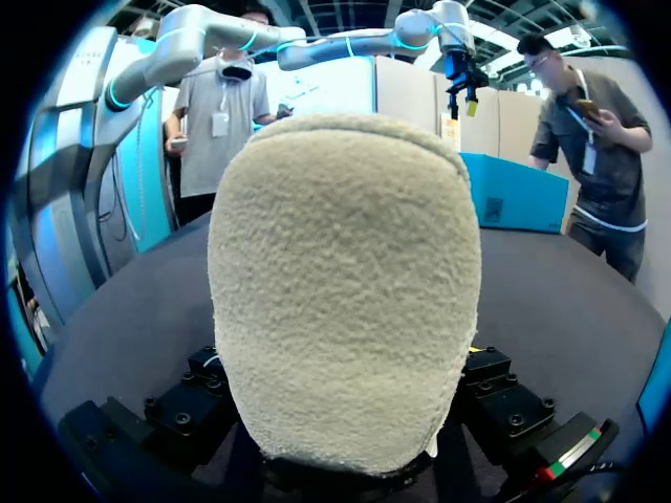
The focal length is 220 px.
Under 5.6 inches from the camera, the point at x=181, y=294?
No
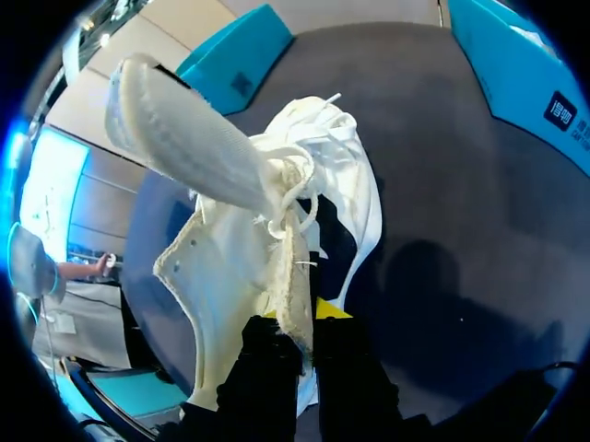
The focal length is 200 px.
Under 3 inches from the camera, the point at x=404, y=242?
No
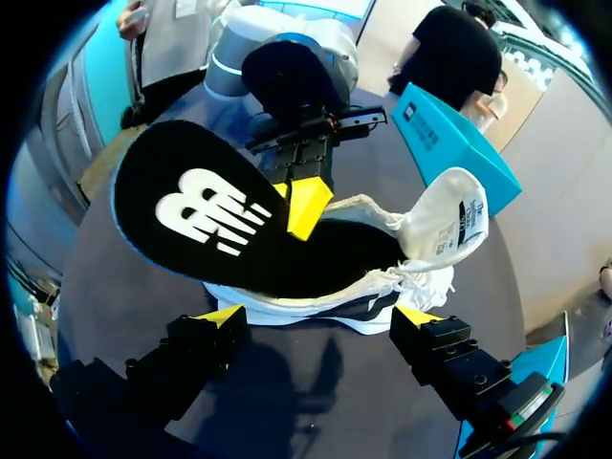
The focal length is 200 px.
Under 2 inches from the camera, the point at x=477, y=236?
No
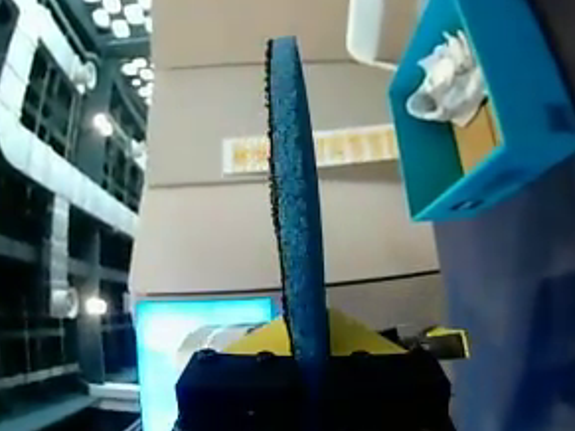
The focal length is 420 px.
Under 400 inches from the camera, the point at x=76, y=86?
Yes
